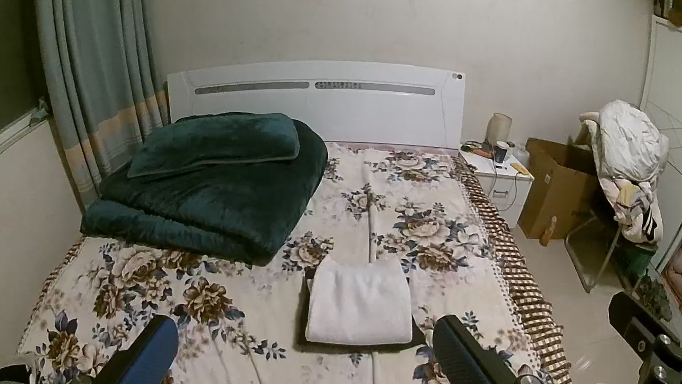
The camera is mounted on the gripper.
Input: In the wrist camera image, which vertical direction is the folded white cloth at (358, 306) from the headboard at (317, 100)? Reply with down or up.
Output: Down
Input: How does the folded white cloth at (358, 306) compare with the headboard at (317, 100) in distance from the camera? Answer closer or farther.
Output: Closer
Input: Is the folded white cloth at (358, 306) thinner than 170 mm in width?
Output: Nope
